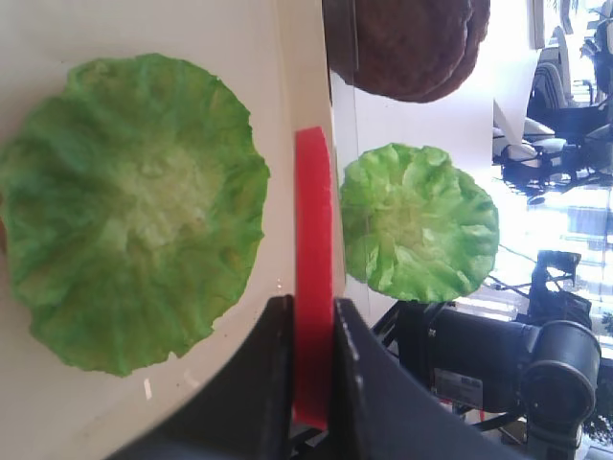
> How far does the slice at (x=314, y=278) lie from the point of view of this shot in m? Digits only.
0.099
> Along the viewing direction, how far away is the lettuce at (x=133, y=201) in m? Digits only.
0.174
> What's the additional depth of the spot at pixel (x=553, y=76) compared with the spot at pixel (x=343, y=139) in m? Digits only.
2.427
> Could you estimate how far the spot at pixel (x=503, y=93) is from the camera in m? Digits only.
0.976
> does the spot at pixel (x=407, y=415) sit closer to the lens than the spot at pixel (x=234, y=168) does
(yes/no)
yes
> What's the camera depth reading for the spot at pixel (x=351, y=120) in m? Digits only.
0.289
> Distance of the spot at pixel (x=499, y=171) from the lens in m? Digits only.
1.494
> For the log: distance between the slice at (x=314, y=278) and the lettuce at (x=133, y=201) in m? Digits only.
0.101
